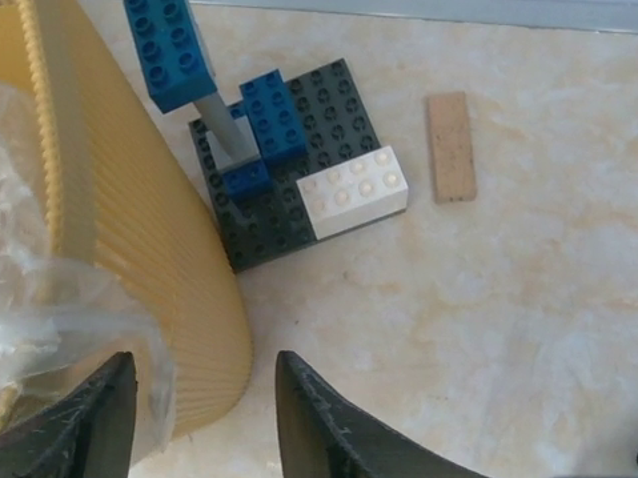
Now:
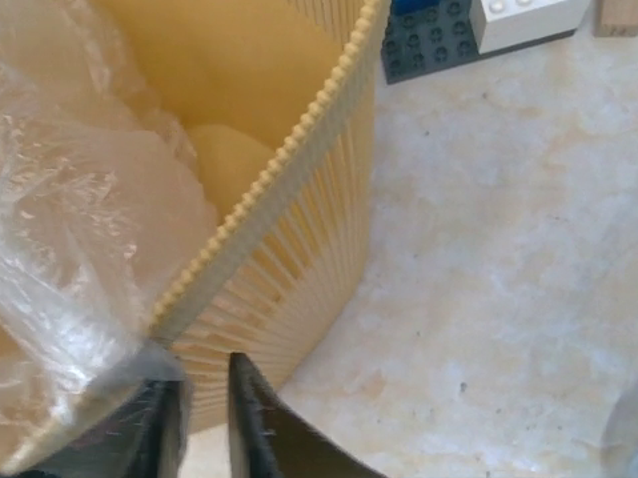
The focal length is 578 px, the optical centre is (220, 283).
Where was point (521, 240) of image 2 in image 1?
[407, 425]
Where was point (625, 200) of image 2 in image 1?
[498, 370]
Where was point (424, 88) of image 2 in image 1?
[285, 274]
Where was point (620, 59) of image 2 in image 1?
[464, 224]
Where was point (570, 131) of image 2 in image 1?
[433, 303]
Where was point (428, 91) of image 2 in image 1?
[289, 277]
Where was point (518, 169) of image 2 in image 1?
[391, 350]
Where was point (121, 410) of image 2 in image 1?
on the gripper
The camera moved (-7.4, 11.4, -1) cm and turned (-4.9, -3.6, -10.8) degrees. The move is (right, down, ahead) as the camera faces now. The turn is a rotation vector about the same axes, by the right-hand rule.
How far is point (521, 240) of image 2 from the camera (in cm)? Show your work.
Same point in image 1: (407, 425)
Lens distortion: small
With the camera's turn undone = (407, 425) rotated by (4.9, 3.6, 10.8) degrees = (418, 412)
Shift in y = 412 − 240 = 172 px
Pixels from centre = 412 − 283 = 129 px
Depth = (focal length × move down − pixels from centre × move ahead) / shift = (578 × 11.4 − 129 × (-1)) / 172 = (6589.2 − (-129)) / 172 = 6718.2 / 172 = 39.1 cm
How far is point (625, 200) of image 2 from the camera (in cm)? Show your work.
Same point in image 1: (498, 370)
Lens distortion: small
With the camera's turn undone = (498, 370) rotated by (4.9, 3.6, 10.8) degrees = (523, 377)
Shift in y = 377 − 200 = 177 px
Pixels from centre = 377 − 283 = 94 px
Depth = (focal length × move down − pixels from centre × move ahead) / shift = (578 × 11.4 − 94 × (-1)) / 177 = (6589.2 − (-94)) / 177 = 6683.2 / 177 = 37.8 cm
